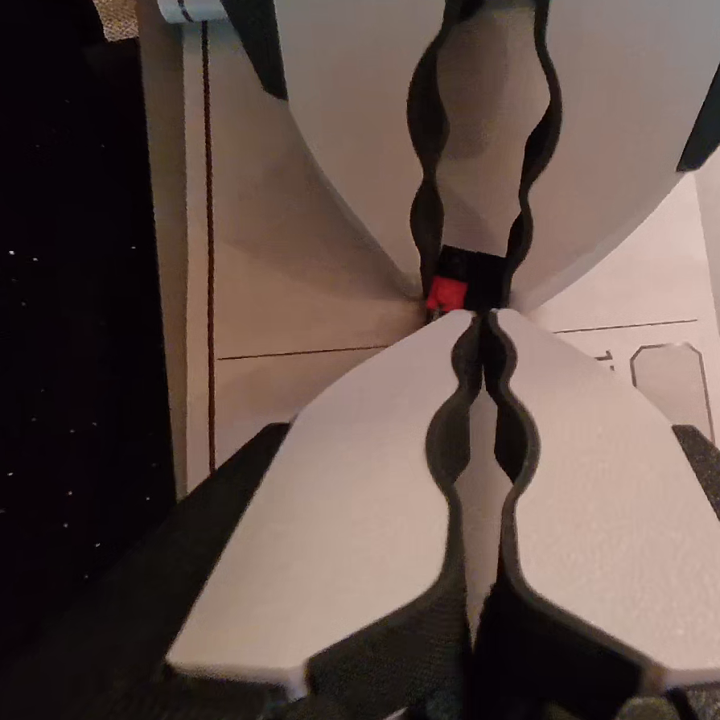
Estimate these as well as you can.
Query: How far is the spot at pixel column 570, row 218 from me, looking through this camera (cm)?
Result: Somewhere near 11.3 cm.
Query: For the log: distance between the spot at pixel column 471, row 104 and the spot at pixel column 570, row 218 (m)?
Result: I get 0.064 m.
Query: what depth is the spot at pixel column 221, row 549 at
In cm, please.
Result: I'd say 8.0 cm.
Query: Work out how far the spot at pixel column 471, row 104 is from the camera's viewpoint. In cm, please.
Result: It's roughly 16.3 cm from the lens.
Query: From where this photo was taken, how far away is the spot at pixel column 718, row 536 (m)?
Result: Roughly 0.070 m from the viewpoint.
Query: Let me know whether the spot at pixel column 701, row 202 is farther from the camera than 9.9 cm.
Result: yes
